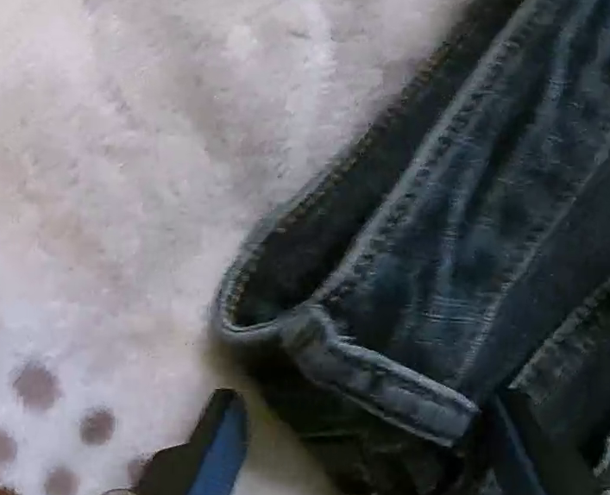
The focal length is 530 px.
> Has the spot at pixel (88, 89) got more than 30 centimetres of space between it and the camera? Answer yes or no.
no
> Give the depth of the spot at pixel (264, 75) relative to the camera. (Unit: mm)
approx. 116 millimetres
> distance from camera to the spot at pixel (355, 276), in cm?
approx. 9.9 centimetres
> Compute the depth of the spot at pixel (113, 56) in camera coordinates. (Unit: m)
approx. 0.107 metres
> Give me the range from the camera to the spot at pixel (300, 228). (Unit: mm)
approx. 113 millimetres
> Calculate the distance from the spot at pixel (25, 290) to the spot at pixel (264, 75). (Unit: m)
approx. 0.071 metres
